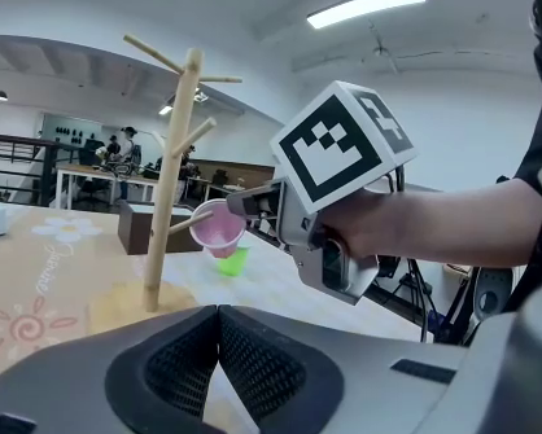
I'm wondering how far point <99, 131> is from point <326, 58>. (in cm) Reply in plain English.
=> Straight line: 533 cm.
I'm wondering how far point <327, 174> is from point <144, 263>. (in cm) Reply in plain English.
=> Straight line: 37 cm.
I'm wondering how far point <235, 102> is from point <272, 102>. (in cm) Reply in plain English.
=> Straight line: 76 cm.
